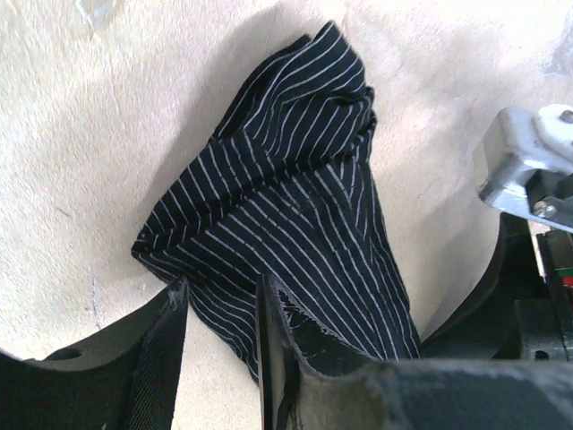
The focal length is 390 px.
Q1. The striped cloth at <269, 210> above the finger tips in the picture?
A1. yes

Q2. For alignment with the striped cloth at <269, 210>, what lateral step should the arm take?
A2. right by 0.6 inches

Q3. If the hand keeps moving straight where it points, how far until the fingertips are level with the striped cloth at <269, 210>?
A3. ~1.3 inches

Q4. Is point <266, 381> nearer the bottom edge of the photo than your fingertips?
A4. yes

